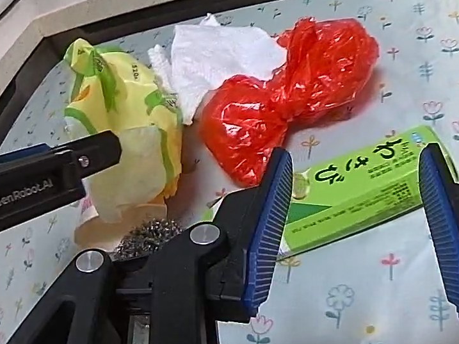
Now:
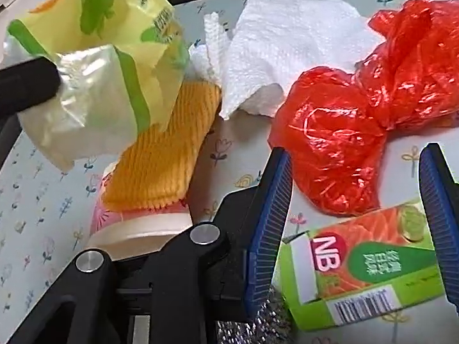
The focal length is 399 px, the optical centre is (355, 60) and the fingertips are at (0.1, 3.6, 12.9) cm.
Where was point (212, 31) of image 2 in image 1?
[157, 60]
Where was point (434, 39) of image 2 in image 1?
[319, 49]
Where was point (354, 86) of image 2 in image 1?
[262, 88]
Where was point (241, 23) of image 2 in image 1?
[176, 50]
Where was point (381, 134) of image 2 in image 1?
[282, 124]
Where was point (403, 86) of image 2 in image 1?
[296, 86]
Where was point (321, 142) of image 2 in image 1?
[233, 127]
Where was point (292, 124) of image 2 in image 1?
[213, 115]
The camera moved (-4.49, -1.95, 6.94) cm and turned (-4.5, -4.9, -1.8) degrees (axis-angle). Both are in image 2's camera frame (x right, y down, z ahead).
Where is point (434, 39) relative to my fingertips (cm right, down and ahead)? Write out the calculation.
Same point in image 1: (319, 49)
Lens distortion: small
Corrected for the turn = (319, 49) rotated by (4.5, 4.9, 1.8) degrees = (354, 17)
Disparity in x = 354 − 434 = -80 px
Pixels from centre = 354 − 355 = -1 px
Depth = (focal length × move right − pixels from centre × move ahead) ÷ disparity = (399 × (-4.49) − (-1) × 6.94) ÷ (-80) = (-1791.51 − (-6.94)) ÷ (-80) = -1784.57 ÷ (-80) = 22.3 cm
Right of the camera = (x − centre x) × depth ÷ focal length = (434 − 355) × 22.3 ÷ 399 = 4.4 cm
Down from the camera = (y − centre y) × depth ÷ focal length = (39 − 60) × 22.3 ÷ 399 = -1.2 cm
From the fingertips = (right, down, depth) − fingertips = (4.4, -1.2, 22.3) − (0.1, 3.6, 12.9) = (4.3, -4.8, 9.4) cm
Between the fingers? no
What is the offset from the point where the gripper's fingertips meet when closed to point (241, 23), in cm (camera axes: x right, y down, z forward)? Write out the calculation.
Same point in image 1: (176, 50)
Lens distortion: too large to triangulate
Depth ≈ 32.3 cm
Right of the camera ≈ -9.5 cm
Down from the camera ≈ -3.1 cm
From the fingertips = (right, down, depth) − fingertips = (-9.5, -3.1, 32.3) − (0.1, 3.6, 12.9) = (-9.6, -6.7, 19.4) cm
Between the fingers? no
